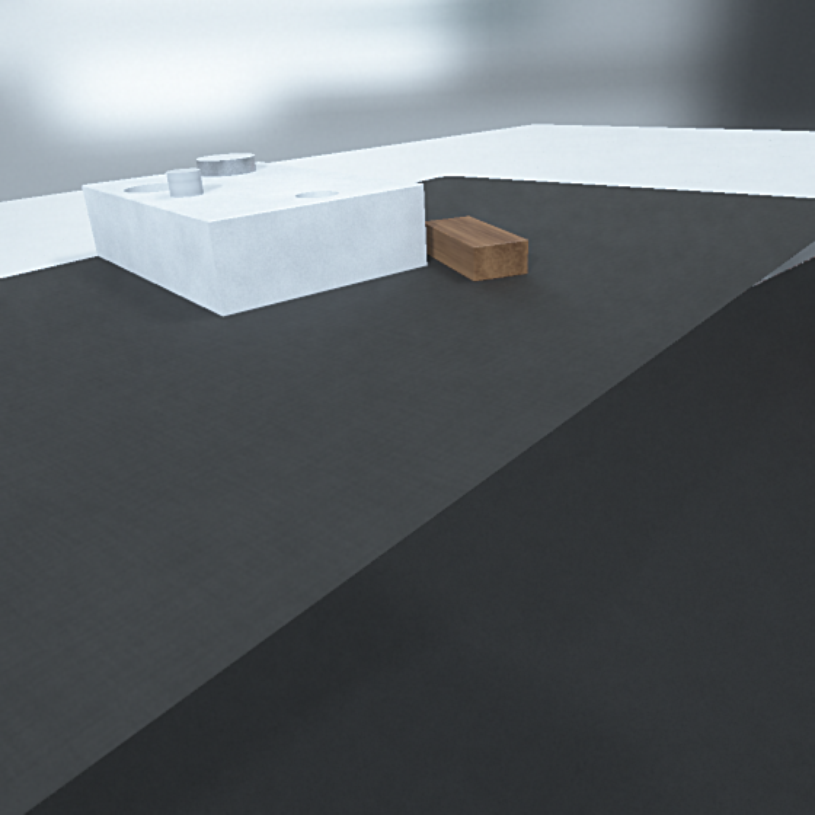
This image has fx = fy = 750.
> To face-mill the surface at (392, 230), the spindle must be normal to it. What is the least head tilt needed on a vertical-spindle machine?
90 deg
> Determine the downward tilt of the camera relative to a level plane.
25 deg
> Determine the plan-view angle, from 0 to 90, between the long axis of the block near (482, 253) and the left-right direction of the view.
71 deg
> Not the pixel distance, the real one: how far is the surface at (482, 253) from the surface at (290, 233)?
8.2 cm
